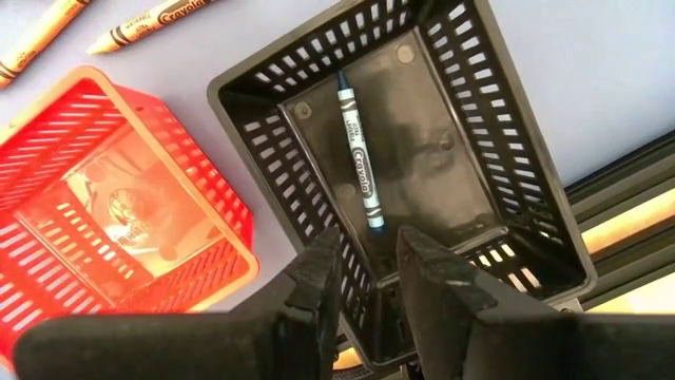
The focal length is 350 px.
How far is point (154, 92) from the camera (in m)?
0.188
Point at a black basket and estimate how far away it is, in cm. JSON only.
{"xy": [423, 137], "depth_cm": 18.9}
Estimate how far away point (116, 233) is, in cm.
21.1
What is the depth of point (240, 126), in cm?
14.4
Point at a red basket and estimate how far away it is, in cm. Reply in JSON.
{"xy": [95, 201], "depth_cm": 20.5}
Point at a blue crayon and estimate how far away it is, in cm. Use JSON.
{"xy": [359, 153], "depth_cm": 18.4}
